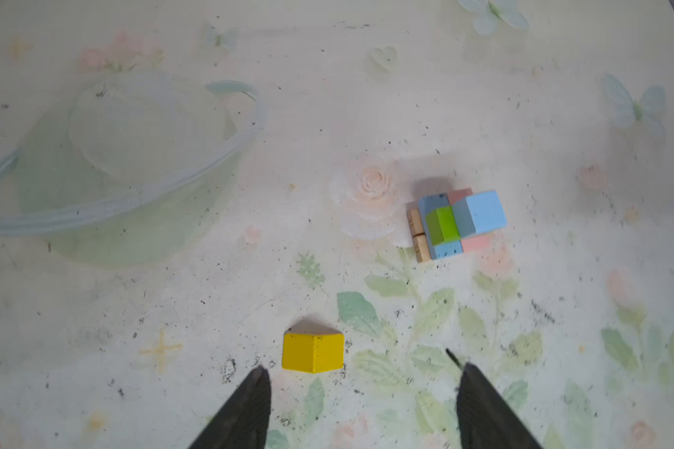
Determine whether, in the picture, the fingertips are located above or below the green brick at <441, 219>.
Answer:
The fingertips appear below the green brick at <441, 219> in the picture.
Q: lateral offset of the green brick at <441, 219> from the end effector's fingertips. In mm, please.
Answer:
I'd say 71 mm to the right.
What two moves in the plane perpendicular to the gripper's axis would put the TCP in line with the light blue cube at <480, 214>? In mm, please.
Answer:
Go 98 mm to the right and 44 mm down.
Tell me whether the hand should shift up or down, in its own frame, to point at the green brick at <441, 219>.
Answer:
In the tool frame, pointing straight at the green brick at <441, 219> requires the gripper to move down.
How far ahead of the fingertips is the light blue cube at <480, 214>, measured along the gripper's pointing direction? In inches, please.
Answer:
7.0 in forward.
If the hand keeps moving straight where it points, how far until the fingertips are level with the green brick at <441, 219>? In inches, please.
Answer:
7.8 in.
